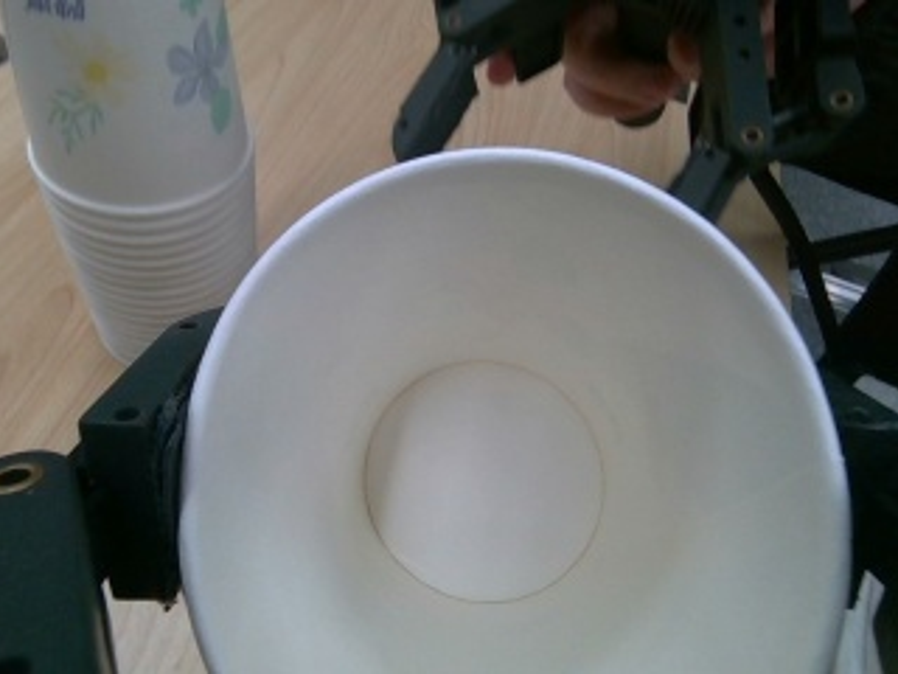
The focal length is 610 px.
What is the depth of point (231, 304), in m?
0.07
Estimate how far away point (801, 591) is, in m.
0.07
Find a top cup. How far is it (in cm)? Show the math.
Pixel: (122, 63)
Edges: (21, 102), (239, 102)
Size in pixels = 239 − 21 = 218 px
Physical size ≈ 6.1 cm
Depth = focal length × physical size / size in pixels = 610 × 6.1 / 218 = 17.1 cm
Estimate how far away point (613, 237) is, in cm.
8.0
